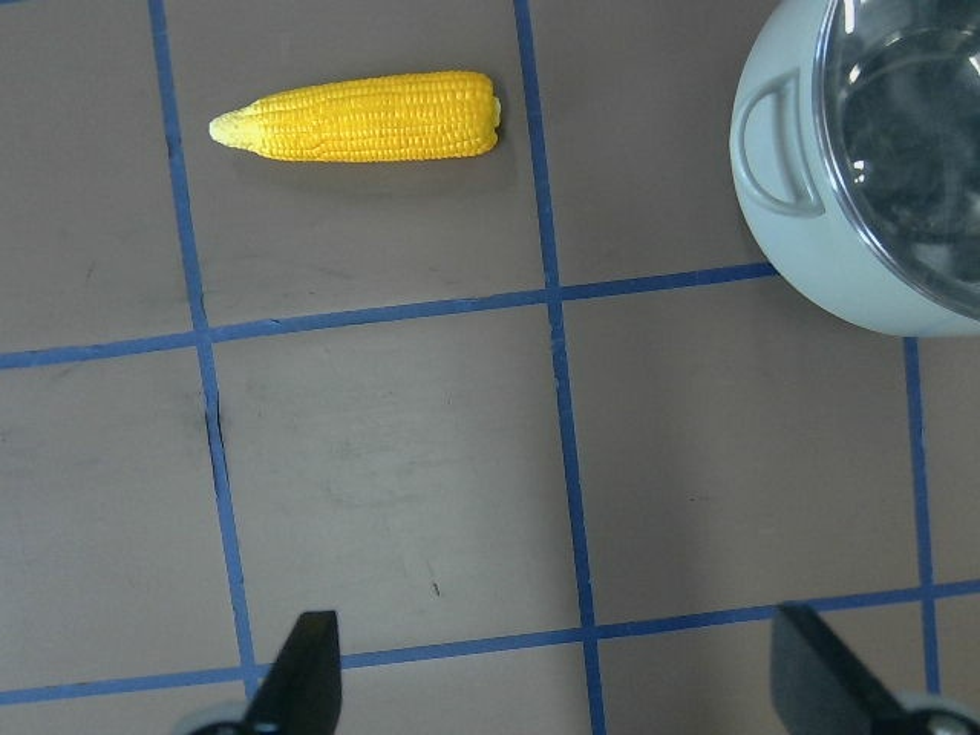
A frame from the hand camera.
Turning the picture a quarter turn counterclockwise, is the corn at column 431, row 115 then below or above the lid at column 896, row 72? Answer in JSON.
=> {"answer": "below"}
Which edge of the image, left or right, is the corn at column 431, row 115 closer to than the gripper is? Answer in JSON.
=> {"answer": "left"}
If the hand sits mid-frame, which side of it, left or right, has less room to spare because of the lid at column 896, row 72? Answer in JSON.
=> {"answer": "right"}
